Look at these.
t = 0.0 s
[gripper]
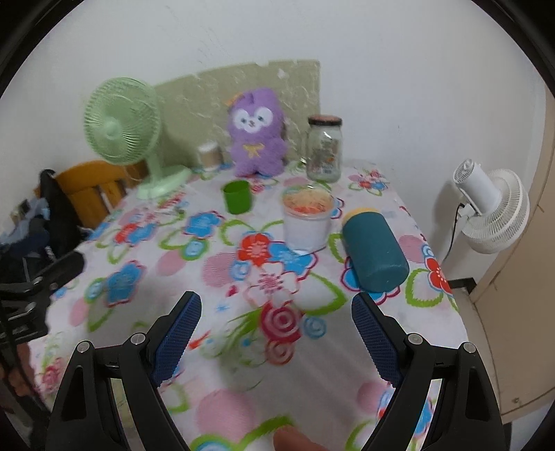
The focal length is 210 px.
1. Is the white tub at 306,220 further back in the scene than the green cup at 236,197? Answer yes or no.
No
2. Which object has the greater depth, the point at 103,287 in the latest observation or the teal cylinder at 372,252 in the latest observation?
The point at 103,287 in the latest observation
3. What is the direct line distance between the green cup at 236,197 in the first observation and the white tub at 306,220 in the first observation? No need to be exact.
16 centimeters
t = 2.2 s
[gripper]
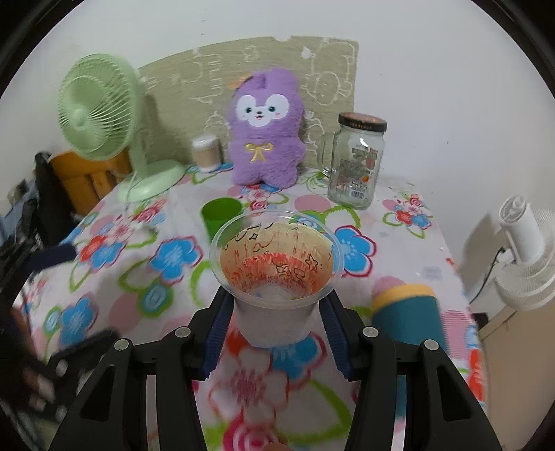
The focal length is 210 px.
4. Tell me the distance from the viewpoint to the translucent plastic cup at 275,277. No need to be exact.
16 centimeters
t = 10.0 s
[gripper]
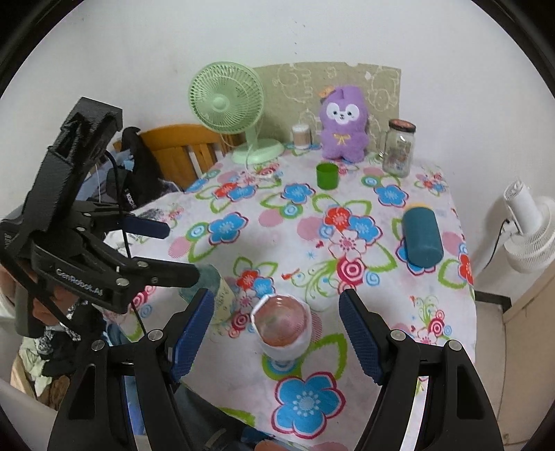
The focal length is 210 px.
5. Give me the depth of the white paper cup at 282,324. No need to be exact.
21 centimeters
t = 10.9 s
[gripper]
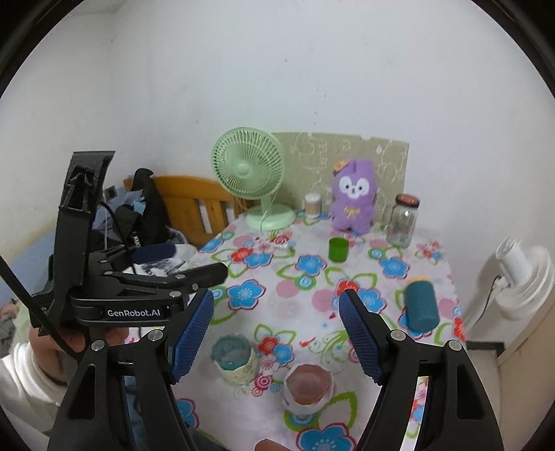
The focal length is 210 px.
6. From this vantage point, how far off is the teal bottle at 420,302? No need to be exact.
32 centimeters
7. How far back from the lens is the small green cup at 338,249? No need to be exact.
50 centimeters
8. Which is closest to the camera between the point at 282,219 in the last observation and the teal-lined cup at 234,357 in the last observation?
The teal-lined cup at 234,357 in the last observation
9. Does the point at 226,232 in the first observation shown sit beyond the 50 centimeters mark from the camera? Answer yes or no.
No
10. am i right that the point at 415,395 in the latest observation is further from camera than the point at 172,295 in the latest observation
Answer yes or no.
Yes
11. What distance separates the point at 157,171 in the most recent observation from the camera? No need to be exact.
101 centimeters
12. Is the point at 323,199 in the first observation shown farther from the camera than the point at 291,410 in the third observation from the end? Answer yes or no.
Yes
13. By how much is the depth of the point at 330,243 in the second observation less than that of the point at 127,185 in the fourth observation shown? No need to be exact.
101 centimeters
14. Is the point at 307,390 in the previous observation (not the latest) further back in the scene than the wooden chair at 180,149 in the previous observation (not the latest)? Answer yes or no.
No
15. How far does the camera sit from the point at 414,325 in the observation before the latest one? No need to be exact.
24 centimeters
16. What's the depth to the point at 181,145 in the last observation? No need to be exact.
85 centimeters
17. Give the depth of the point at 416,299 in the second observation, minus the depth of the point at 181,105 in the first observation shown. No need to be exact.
-34 centimeters
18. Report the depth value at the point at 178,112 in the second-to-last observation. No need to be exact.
74 centimeters
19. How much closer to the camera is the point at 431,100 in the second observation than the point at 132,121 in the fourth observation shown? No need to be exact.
62 centimeters
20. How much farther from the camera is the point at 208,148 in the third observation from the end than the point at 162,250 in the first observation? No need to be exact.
8 centimeters
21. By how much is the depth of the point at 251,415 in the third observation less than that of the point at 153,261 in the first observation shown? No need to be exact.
11 centimeters
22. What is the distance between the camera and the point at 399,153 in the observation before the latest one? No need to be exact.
43 centimeters
